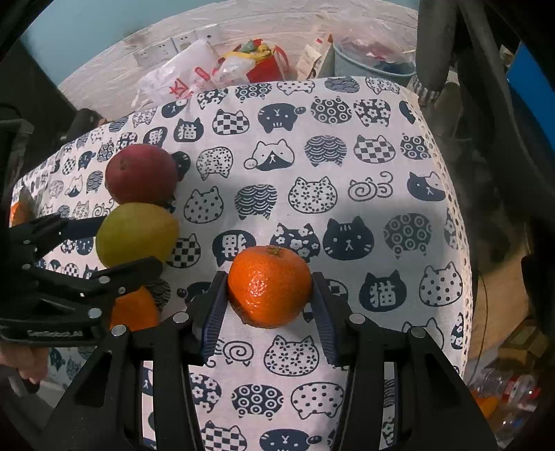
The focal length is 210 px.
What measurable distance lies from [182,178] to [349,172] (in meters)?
0.165

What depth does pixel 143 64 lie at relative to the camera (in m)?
0.507

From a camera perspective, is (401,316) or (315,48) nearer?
(401,316)

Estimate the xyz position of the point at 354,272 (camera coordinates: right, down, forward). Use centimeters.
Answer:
(6.0, 3.7, 15.7)

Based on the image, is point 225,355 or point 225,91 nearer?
point 225,355

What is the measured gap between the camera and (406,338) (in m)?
0.065

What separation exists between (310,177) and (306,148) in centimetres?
3.1

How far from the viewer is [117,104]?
655mm

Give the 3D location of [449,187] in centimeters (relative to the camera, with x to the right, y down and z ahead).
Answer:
(15.5, -3.4, 14.4)

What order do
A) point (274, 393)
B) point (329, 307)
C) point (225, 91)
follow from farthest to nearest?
point (225, 91), point (274, 393), point (329, 307)

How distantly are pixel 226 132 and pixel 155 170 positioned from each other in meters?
0.084

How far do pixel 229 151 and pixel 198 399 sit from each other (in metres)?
0.234

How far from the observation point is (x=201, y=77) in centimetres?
51.7

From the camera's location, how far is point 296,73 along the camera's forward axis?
0.555 meters

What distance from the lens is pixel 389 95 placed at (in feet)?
0.588

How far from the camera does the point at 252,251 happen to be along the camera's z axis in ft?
0.369

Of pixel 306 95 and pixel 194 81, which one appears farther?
pixel 194 81

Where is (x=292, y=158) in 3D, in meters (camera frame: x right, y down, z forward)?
(0.014, -0.063, 0.196)

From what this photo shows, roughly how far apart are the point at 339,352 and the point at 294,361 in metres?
0.102

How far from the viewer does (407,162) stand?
0.545ft

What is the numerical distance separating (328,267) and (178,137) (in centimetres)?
20.7

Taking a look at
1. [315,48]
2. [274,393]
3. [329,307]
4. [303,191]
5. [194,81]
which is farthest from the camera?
[194,81]

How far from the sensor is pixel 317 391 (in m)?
0.130
